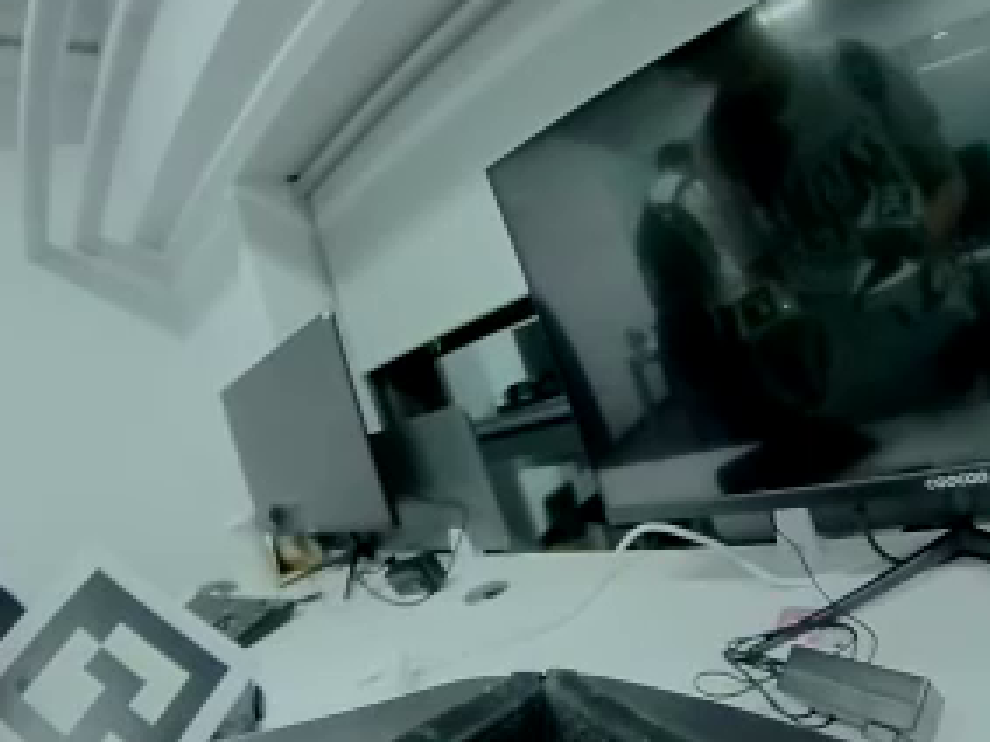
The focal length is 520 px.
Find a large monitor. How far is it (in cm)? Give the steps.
Position in the image: (295, 414)
Endpoints: (275, 353), (330, 534)
Size in pixels = sqrt((330 - 275)^2 + (534 - 353)^2) = 189 px
Physical size: about 35.6 cm
Distance from the camera = focal length * physical size / size in pixels = 520 * 35.6 / 189 = 97.9 cm
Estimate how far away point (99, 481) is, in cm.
148.6
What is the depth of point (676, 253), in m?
0.39
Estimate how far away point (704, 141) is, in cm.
34.5
